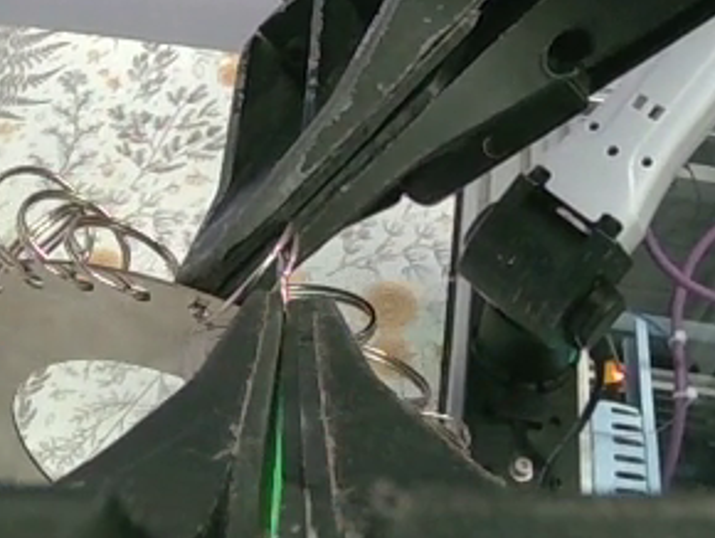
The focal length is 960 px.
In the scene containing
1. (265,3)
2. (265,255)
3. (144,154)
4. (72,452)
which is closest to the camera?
(265,255)

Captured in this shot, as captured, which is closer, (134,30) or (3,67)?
(3,67)

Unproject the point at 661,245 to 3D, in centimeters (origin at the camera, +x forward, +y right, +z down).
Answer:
(72.0, 22.3, -1.8)

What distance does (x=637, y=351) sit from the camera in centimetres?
65.2

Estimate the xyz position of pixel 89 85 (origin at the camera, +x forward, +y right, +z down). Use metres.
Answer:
(0.771, -0.221, -0.151)

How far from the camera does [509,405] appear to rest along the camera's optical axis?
0.605 m

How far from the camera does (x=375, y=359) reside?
631mm

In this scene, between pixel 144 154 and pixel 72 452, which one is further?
pixel 144 154

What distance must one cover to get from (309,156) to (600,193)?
1.227ft

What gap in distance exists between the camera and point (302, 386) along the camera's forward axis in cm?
10.6

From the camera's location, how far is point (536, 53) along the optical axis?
0.175 metres

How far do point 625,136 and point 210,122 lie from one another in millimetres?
359

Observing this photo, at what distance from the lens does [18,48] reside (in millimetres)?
793

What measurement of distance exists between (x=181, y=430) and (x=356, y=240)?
0.602 m

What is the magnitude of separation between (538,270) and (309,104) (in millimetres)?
348

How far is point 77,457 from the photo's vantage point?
57.7 cm

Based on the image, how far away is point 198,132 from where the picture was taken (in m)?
0.745

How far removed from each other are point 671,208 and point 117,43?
0.474 meters

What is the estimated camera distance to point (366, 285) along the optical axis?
66.9 centimetres

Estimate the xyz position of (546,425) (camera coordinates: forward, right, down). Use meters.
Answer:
(0.601, 0.114, 0.094)

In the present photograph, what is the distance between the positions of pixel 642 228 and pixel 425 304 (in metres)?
0.175

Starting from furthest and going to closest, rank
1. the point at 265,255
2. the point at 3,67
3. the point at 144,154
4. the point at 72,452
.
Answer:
the point at 3,67, the point at 144,154, the point at 72,452, the point at 265,255
